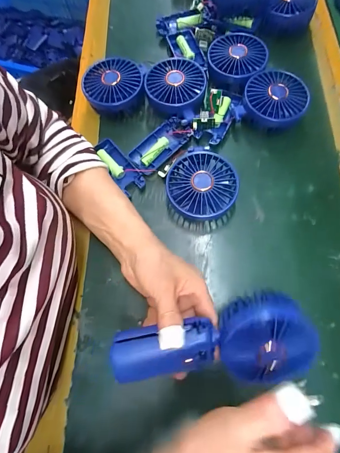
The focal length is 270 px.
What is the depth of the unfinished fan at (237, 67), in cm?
39.2
